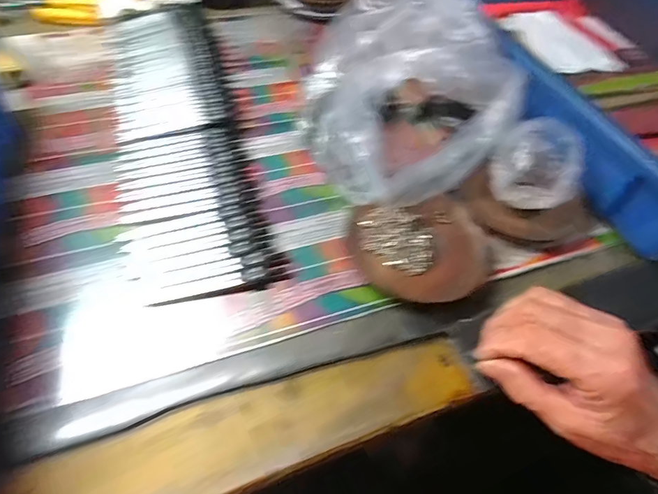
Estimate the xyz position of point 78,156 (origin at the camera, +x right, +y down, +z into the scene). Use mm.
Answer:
(-228, -83, 377)

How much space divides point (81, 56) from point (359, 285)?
420 millimetres

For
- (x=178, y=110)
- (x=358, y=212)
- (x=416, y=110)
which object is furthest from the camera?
(x=416, y=110)

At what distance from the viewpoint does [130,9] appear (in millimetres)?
503

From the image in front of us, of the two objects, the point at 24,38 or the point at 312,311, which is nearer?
the point at 312,311

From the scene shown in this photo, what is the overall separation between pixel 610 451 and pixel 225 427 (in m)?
0.22

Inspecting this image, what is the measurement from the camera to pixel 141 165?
379mm

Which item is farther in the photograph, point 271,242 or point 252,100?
point 252,100

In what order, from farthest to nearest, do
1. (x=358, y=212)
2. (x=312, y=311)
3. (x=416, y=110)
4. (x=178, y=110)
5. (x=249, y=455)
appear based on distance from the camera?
(x=416, y=110), (x=178, y=110), (x=358, y=212), (x=312, y=311), (x=249, y=455)

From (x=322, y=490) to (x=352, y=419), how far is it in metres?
0.18

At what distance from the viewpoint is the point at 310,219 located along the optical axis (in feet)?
1.16

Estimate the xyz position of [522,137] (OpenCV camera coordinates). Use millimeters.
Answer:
(181, -102, 380)

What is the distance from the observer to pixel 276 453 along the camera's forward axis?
10.13 inches

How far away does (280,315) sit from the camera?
311 mm

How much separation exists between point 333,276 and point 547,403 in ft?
0.54

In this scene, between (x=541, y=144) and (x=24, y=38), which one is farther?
(x=24, y=38)

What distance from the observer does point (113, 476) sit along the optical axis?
24.2 cm

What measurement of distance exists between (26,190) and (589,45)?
2.143 ft

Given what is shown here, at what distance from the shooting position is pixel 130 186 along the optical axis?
36.6cm

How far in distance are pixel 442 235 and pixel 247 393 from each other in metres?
0.20

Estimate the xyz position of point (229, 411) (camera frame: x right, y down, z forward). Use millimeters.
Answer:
(-64, 105, 267)

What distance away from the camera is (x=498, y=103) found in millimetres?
391

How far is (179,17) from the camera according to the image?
0.50 meters
